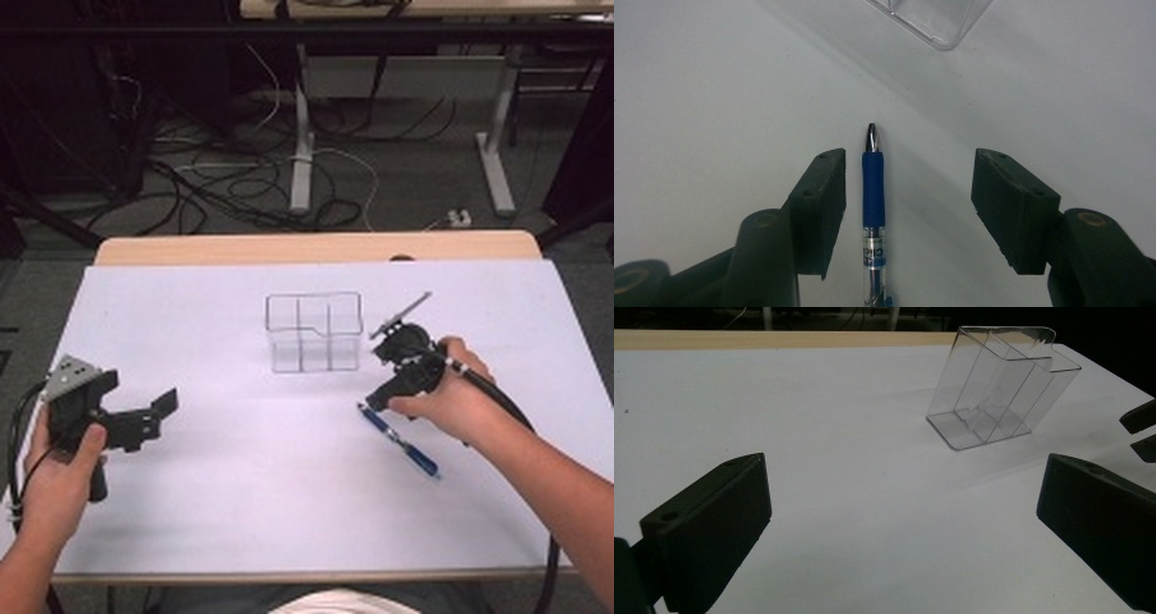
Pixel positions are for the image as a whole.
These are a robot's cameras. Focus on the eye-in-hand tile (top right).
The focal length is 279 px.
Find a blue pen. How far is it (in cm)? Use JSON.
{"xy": [872, 192], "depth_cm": 14.4}
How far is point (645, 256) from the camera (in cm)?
15.7
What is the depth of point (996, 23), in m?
0.160
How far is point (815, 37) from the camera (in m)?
0.168
